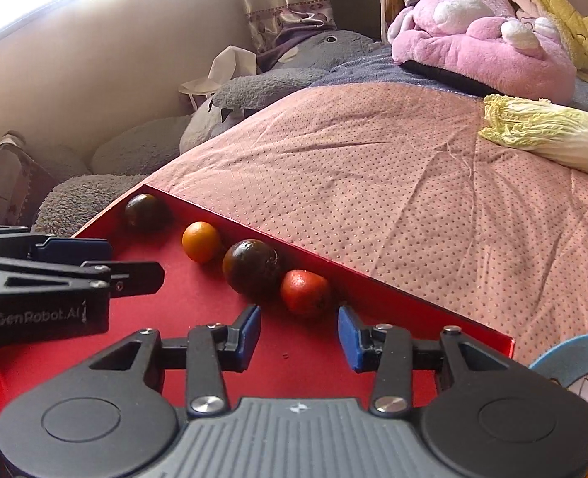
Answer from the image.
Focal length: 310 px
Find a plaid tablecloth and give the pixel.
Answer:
I don't see a plaid tablecloth.
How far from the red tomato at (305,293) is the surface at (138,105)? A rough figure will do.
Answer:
Approximately 120 cm.
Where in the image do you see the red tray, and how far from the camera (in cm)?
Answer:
(200,295), 22 cm
